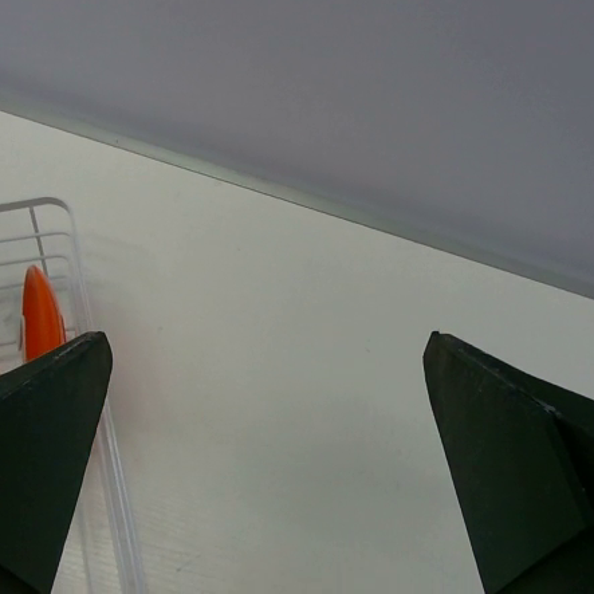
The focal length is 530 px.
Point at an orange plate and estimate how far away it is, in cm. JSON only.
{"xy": [43, 318], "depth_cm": 35.8}
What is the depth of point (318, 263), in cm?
59.6
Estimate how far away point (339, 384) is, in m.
0.515
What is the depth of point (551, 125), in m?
0.512
